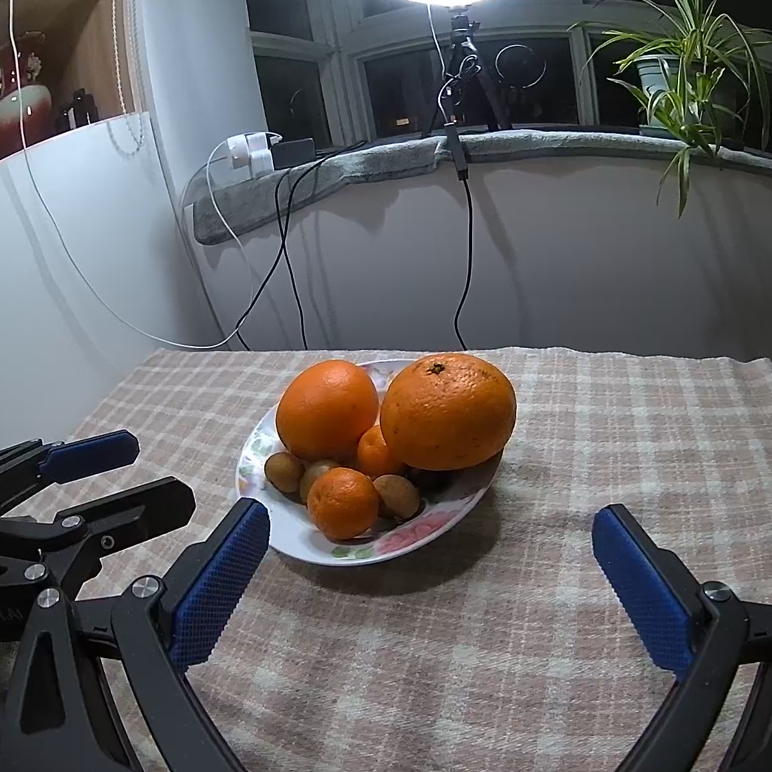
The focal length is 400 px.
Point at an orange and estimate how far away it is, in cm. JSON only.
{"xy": [448, 408], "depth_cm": 18.8}
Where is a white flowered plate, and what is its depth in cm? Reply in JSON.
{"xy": [294, 536], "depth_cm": 20.5}
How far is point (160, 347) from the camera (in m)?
0.55
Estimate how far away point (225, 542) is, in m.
0.09
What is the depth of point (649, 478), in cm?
22.6
